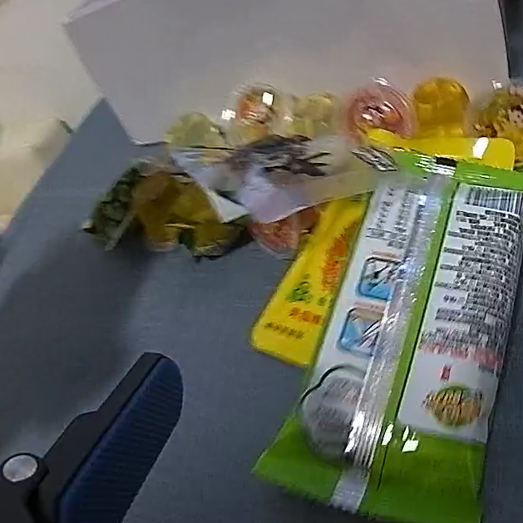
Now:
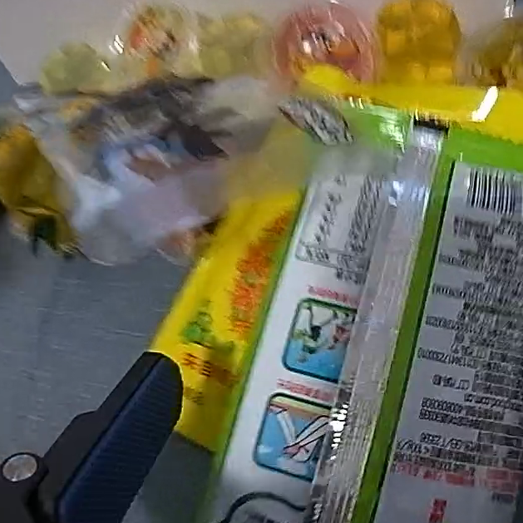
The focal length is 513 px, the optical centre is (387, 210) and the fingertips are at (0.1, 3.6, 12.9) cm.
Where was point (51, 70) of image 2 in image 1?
[174, 132]
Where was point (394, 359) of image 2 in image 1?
[420, 287]
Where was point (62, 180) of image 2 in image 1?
[207, 201]
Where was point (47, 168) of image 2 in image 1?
[196, 193]
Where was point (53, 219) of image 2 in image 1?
[192, 230]
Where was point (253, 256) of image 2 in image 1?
[337, 245]
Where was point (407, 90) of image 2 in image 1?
[434, 141]
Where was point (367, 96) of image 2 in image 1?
[407, 146]
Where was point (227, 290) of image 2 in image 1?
[320, 267]
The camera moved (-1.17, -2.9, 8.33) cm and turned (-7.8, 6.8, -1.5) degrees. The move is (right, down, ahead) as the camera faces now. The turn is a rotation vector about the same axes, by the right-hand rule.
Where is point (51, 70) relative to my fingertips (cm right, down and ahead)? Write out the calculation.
Match in image 1: (174, 132)
Lens distortion: too large to triangulate
Depth by eye ≈ 19.7 cm
Right of the camera ≈ -15.8 cm
Down from the camera ≈ -6.6 cm
From the fingertips = (right, down, depth) - fingertips = (-15.8, -6.6, 19.7) - (0.1, 3.6, 12.9) = (-15.9, -10.2, 6.8) cm
Between the fingers? no
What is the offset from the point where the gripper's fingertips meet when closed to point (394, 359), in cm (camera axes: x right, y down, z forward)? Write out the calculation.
Match in image 1: (420, 287)
Lens distortion: small
Without the rotation = (420, 287) rotated by (7.8, -6.8, 1.5) degrees = (358, 217)
Disparity in y = 217 - 359 = -142 px
Pixels from centre = 217 - 210 = 7 px
Depth = (focal length * move down - pixels from centre * move ahead) / disparity = (513 * (-2.9) - 7 * 8.33) / (-142) = (-1487.7 - 58.31) / (-142) = -1546.01 / (-142) = 10.9 cm
Right of the camera = (x - centre x) * depth / focal length = (394 - 387) * 10.9 / 513 = 0.1 cm
Down from the camera = (y - centre y) * depth / focal length = (359 - 210) * 10.9 / 513 = 3.2 cm
From the fingertips = (right, down, depth) - fingertips = (0.1, 3.2, 10.9) - (0.1, 3.6, 12.9) = (0.0, -0.4, -2.0) cm
Between the fingers? yes
